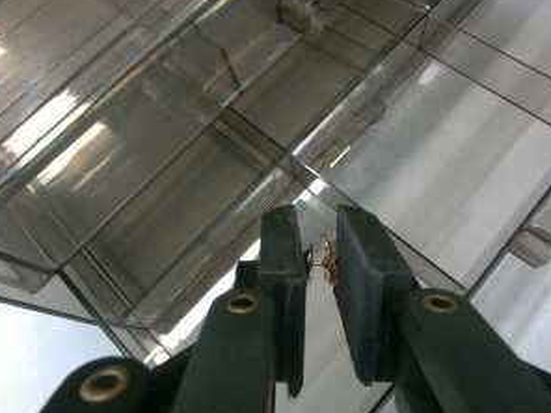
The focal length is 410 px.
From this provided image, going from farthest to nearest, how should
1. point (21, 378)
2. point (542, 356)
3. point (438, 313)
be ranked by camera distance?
point (21, 378) → point (542, 356) → point (438, 313)

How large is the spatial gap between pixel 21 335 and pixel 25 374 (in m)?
0.018

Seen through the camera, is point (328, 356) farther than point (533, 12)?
No

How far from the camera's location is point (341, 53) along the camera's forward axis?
0.673ft

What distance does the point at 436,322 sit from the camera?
65 mm

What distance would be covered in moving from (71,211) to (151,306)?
0.082m

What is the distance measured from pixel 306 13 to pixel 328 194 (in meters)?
0.088

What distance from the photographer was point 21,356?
181 mm

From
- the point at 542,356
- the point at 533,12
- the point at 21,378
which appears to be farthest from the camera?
the point at 533,12

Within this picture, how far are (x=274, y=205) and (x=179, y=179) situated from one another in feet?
0.167

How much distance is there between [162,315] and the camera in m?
0.169

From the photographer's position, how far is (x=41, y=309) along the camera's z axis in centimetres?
10.9

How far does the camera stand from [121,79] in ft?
0.286

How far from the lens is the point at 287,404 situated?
0.151m

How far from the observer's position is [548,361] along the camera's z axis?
0.454 ft

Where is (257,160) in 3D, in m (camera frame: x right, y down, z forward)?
(-0.008, -0.022, 0.193)

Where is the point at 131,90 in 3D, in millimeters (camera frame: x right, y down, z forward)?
(-32, -26, 91)

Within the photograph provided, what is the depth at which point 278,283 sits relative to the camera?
0.254 feet

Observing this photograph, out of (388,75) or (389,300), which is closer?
(389,300)

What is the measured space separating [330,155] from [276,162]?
2.5cm

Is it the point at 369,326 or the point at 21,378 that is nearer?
the point at 369,326

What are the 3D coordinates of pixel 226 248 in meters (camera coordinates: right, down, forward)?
(-0.021, 0.018, 0.176)

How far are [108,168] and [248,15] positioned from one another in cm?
5.2
